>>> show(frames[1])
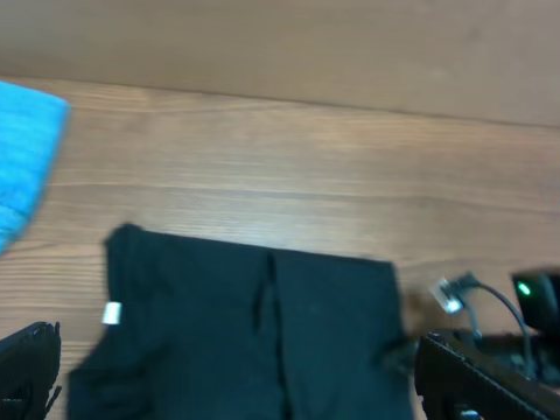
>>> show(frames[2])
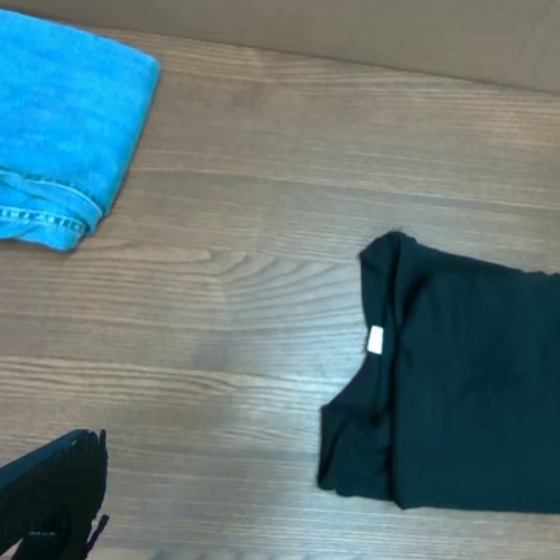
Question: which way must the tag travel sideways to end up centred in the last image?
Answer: left

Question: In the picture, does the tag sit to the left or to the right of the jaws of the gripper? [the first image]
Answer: left

